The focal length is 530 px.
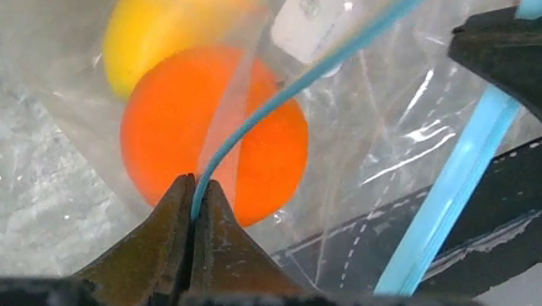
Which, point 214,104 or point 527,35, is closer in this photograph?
point 527,35

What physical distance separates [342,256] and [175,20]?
0.229 meters

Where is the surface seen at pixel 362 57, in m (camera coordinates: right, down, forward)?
(0.057, -0.061, 0.344)

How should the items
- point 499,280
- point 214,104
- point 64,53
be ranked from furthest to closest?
point 499,280 > point 64,53 > point 214,104

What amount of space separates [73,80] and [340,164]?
0.182 m

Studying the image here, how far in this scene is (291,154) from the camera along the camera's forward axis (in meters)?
0.203

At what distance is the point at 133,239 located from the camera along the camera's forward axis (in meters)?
0.097

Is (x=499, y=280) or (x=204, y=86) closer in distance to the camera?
(x=204, y=86)

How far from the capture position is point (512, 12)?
168 millimetres

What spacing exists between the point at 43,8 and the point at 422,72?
243mm

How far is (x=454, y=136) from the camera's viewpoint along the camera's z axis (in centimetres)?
39.7

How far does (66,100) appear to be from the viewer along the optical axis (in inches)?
10.98

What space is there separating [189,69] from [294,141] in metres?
0.048

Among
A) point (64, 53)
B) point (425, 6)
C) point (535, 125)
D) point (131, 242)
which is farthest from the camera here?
point (535, 125)

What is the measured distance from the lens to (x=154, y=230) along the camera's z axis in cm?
10.1

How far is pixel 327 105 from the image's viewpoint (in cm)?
34.6

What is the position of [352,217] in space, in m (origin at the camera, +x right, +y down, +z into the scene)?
(0.056, 0.045, 0.384)

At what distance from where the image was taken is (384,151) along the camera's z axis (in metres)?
0.376

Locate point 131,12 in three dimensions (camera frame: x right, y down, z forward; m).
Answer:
(-0.061, -0.062, 0.227)

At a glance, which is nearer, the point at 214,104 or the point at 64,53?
the point at 214,104

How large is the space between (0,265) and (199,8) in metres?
0.189

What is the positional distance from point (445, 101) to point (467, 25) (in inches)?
8.34

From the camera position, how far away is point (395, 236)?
40.4 centimetres
